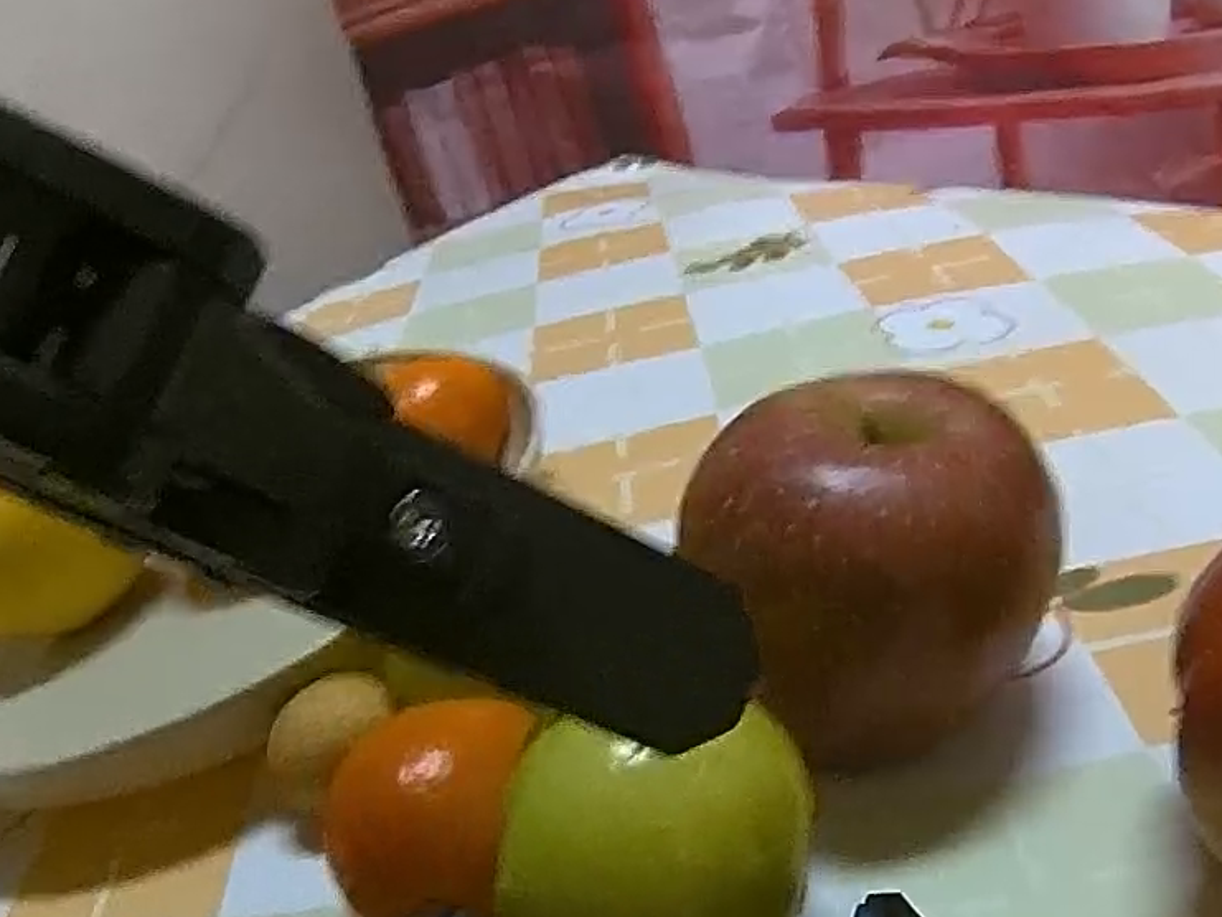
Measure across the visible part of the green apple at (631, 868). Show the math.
Physical size ≈ 3.9 cm
Endpoints: (497, 879), (805, 856)
Size in pixels = √((805 - 497)² + (879 - 856)²) = 309 px
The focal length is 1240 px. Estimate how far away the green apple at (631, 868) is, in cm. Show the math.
Depth = focal length · physical size / size in pixels = 1240 · 3.9 / 309 = 15.7 cm
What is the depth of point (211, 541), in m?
0.088
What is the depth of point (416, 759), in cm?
18.1
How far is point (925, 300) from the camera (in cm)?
37.6
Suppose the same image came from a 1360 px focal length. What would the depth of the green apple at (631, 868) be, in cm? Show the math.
Depth = focal length · physical size / size in pixels = 1360 · 3.9 / 309 = 17.2 cm
